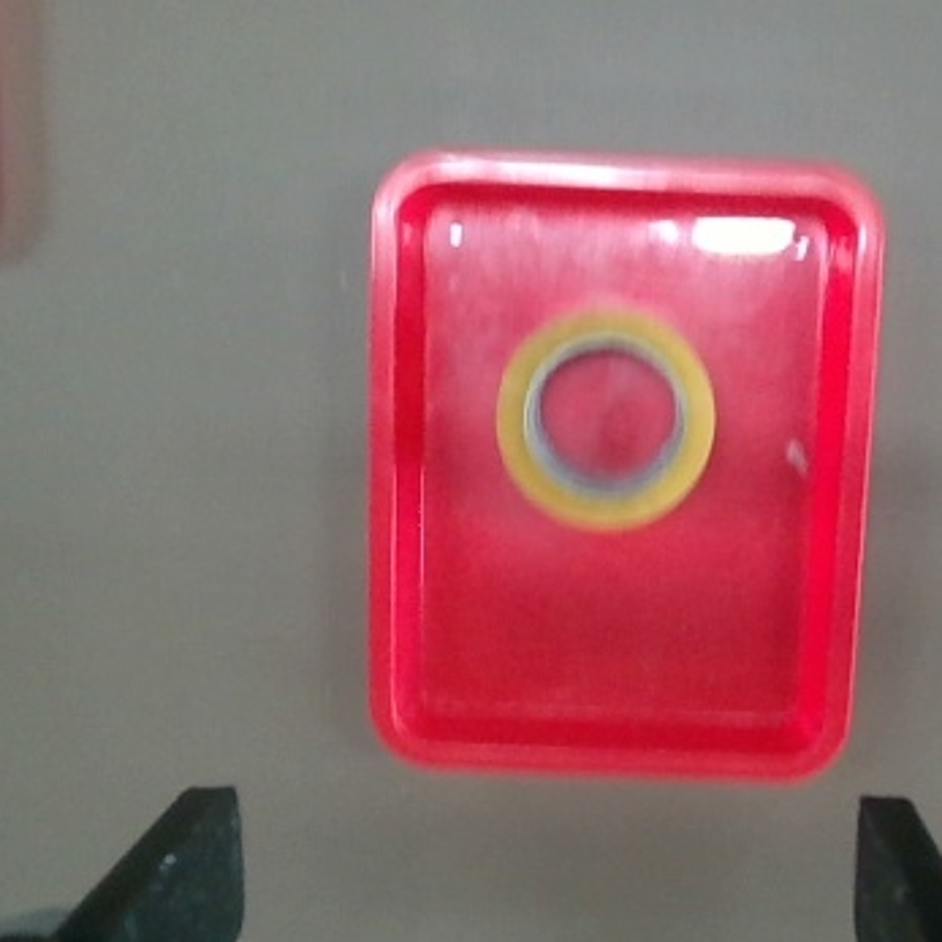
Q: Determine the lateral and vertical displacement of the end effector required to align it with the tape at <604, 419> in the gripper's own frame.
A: I'd say 1 millimetre to the right and 21 millimetres up.
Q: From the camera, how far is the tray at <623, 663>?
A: The tray at <623, 663> sits about 603 millimetres away.
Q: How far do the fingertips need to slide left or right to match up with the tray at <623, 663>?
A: Maybe 11 millimetres to the right.
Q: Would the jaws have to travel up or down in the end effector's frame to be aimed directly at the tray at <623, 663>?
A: In the tool frame, pointing straight at the tray at <623, 663> requires the gripper to move down.
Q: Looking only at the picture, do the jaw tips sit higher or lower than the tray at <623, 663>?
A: In the picture, the jaw tips appear lower than the tray at <623, 663>.
